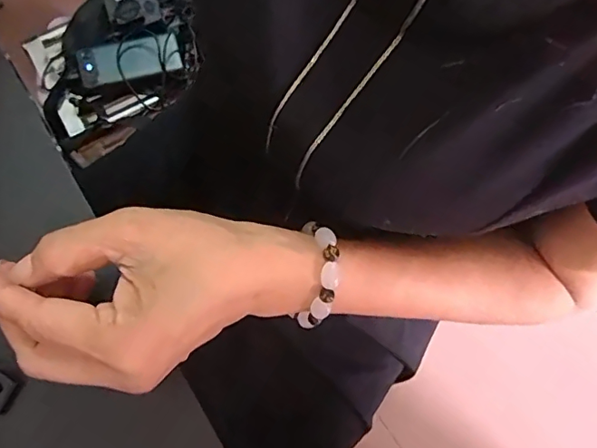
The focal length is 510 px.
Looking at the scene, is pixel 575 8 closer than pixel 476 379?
Yes

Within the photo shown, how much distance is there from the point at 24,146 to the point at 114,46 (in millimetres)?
418

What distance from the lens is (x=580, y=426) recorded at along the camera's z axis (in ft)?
3.62

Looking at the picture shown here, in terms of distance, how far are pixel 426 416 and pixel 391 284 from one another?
1060mm

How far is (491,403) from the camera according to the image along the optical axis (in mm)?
1218

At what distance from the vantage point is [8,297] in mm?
203

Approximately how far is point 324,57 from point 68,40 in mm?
671

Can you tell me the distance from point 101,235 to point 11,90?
0.19 meters

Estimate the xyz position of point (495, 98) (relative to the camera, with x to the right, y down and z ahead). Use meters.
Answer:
(0.069, -0.045, 0.186)

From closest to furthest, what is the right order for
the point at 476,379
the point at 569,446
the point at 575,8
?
the point at 575,8
the point at 569,446
the point at 476,379

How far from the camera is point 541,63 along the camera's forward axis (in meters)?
0.17

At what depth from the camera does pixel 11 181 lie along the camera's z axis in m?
0.35

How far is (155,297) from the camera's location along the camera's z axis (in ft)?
0.68

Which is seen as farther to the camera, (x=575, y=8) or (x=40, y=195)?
(x=40, y=195)

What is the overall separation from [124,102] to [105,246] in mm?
589

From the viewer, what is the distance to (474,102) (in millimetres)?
191

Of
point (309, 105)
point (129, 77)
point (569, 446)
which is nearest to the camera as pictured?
point (309, 105)

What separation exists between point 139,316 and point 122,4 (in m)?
0.67

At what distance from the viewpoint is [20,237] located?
0.36 m

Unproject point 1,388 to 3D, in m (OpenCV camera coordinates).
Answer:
(-0.145, 0.080, 0.238)

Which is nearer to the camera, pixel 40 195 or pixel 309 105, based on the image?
pixel 309 105

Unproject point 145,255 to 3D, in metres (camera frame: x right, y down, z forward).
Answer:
(-0.067, 0.014, 0.218)

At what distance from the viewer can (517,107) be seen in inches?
7.30
